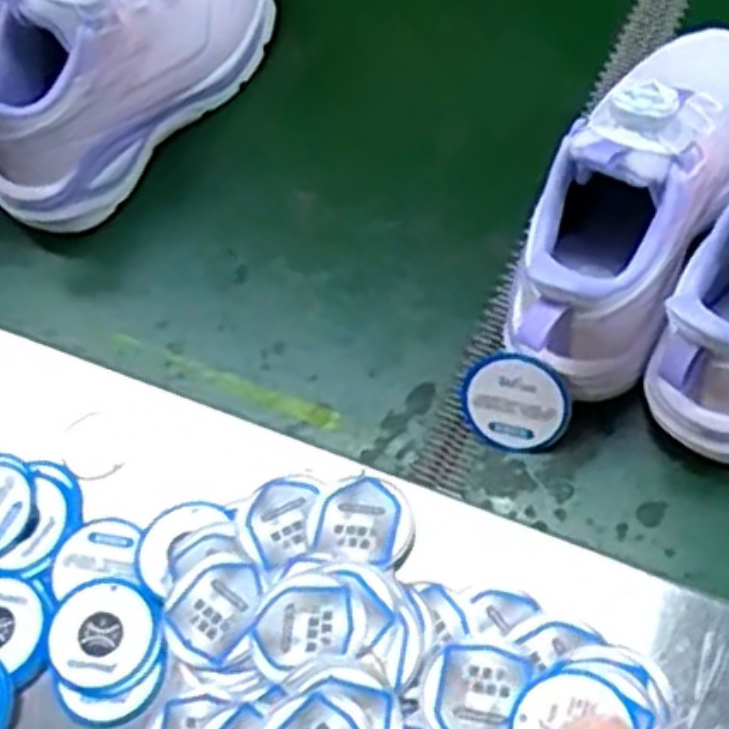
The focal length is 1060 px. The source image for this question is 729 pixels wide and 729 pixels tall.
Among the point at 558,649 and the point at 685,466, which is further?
the point at 685,466

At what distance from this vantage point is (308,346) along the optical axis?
54.3 centimetres

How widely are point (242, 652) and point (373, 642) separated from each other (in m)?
0.06

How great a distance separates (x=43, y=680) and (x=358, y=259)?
25.7cm

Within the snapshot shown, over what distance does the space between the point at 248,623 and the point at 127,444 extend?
114 millimetres

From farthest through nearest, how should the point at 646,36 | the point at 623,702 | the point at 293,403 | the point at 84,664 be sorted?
the point at 646,36 → the point at 293,403 → the point at 84,664 → the point at 623,702

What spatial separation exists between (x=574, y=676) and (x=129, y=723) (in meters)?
0.18

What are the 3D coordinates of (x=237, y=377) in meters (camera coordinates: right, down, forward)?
(-0.065, 0.007, 0.543)

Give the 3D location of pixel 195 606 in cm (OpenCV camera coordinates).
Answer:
(-7.1, 10.3, 44.8)

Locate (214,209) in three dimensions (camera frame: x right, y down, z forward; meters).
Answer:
(-0.083, -0.085, 0.594)

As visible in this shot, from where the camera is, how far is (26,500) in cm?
48.9

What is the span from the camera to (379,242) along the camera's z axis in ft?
1.85

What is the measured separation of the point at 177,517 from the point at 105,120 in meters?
0.22

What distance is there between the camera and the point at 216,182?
0.61m

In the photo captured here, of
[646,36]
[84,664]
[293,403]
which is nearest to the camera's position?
[84,664]

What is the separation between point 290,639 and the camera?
0.43 meters

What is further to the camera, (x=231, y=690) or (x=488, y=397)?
(x=488, y=397)

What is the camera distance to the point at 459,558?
0.44 meters

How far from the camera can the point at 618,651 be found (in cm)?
41.1

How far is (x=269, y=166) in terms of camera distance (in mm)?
605

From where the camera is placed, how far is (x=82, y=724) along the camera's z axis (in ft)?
1.44

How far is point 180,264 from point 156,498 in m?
0.15
